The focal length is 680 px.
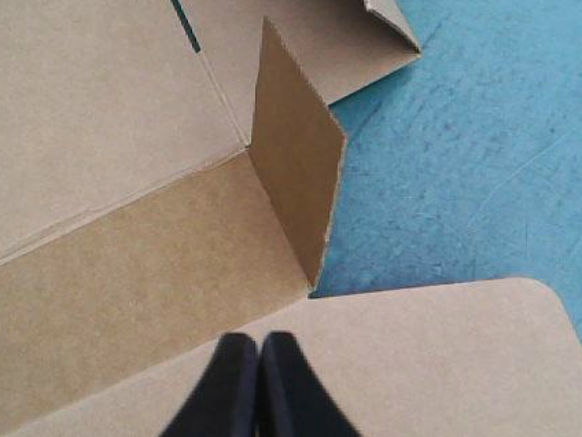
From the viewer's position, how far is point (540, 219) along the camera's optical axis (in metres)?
0.356

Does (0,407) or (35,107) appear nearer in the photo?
(0,407)

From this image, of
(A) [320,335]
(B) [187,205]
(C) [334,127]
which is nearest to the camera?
(C) [334,127]

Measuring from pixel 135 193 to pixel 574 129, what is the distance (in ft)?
0.763

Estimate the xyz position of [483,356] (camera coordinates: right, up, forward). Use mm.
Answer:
(84, -60, 306)

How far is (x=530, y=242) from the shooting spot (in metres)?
0.354

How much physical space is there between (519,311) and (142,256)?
0.180 meters

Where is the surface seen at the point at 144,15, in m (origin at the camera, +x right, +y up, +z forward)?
(-0.082, 0.114, 0.377)

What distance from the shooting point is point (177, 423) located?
8.7 cm

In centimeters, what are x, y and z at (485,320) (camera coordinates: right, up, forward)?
(8.5, -4.5, 30.7)

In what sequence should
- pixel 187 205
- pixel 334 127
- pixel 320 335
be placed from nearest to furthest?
pixel 334 127 < pixel 320 335 < pixel 187 205

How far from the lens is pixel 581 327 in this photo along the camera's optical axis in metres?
0.348

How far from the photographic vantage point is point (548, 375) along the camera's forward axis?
0.306 m

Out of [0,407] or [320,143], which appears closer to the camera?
[320,143]

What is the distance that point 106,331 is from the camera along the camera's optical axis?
1.056ft

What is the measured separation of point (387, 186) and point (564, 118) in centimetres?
9.7

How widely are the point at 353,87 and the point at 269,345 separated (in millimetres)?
269

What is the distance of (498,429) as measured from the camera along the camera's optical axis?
0.997 feet

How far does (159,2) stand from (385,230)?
179 millimetres

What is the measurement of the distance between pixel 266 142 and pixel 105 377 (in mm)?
134

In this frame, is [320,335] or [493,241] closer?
[320,335]

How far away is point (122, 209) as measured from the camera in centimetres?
36.0

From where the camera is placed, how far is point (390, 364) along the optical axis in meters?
0.306
